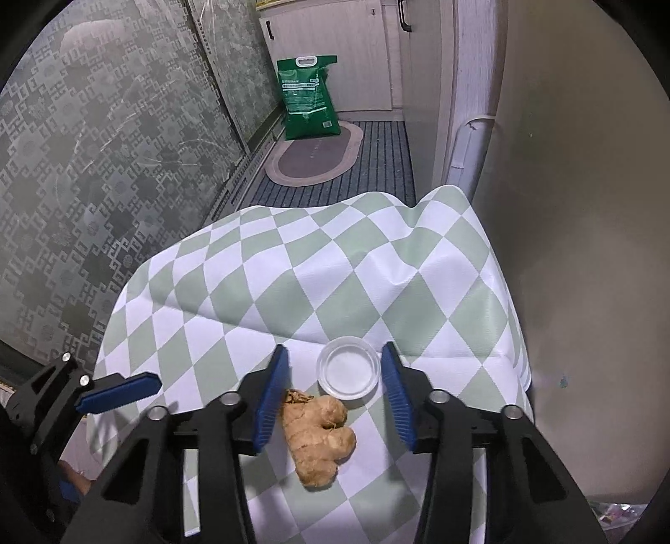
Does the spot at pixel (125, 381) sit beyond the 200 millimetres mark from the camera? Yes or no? no
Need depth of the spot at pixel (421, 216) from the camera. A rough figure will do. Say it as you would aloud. one hundred sixty-nine millimetres
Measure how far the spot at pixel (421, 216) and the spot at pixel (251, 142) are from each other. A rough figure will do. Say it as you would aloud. nine hundred ninety-nine millimetres
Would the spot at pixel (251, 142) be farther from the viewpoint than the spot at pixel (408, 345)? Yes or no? yes
